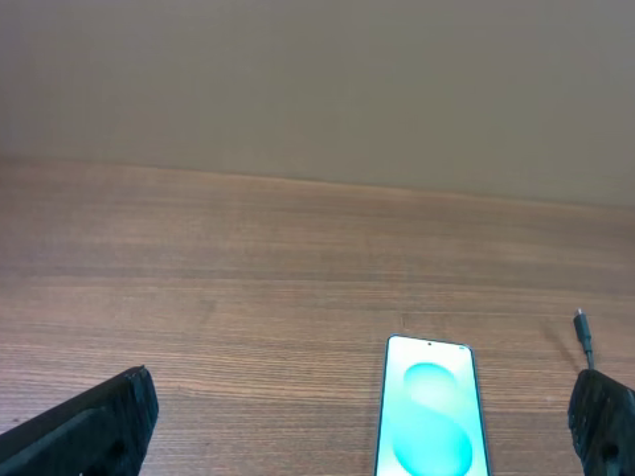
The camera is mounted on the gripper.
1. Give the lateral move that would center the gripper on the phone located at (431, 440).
right by 4.0 centimetres
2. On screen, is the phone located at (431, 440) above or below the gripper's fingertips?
below
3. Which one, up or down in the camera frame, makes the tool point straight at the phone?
down
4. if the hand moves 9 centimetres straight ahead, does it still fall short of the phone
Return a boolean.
true
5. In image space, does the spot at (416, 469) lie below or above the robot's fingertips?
below
